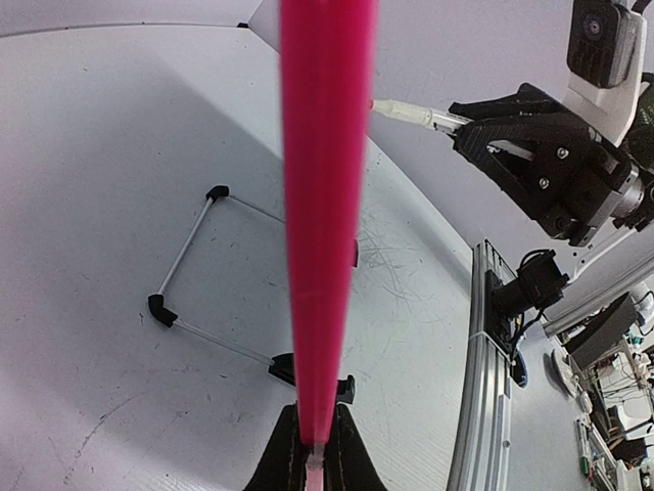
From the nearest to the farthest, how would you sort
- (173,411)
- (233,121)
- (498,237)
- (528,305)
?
(173,411) < (233,121) < (528,305) < (498,237)

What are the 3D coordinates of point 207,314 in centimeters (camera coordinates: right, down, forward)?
(-8.6, 5.8, 25.7)

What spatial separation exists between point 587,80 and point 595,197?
7.0 cm

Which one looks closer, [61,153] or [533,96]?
[533,96]

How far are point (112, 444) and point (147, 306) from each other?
102mm

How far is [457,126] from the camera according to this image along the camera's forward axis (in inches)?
6.16

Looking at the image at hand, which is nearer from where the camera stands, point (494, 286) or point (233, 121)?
point (233, 121)

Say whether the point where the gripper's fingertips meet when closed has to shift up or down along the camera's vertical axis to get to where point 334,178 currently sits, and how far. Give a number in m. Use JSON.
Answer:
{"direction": "up", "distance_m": 0.058}

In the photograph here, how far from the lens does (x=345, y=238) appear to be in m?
0.041

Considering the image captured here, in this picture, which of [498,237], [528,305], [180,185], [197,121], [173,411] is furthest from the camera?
[498,237]

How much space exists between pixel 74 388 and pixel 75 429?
0.026 metres

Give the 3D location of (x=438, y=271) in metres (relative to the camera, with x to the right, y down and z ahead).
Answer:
(0.199, 0.053, 0.550)

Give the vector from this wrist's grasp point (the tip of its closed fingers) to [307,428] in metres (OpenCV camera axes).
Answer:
(-0.003, -0.010, -0.025)

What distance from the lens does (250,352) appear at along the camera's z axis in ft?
0.857

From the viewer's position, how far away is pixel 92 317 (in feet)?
0.644

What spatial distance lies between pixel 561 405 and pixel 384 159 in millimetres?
684

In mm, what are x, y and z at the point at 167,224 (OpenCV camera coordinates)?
(-130, -13, 280)

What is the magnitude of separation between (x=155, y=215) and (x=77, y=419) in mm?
179

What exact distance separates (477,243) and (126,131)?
2.342 ft

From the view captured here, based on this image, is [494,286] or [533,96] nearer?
[533,96]

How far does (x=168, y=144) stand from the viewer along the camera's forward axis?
0.334m

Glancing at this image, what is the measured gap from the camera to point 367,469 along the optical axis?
63 mm

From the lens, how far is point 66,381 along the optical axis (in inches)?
6.39

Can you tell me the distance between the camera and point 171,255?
267mm

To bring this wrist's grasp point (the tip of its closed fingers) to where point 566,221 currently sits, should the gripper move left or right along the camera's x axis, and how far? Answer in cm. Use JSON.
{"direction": "right", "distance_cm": 14.6}

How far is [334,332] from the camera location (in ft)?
0.167

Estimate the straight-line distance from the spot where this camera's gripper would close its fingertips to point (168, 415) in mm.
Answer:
152
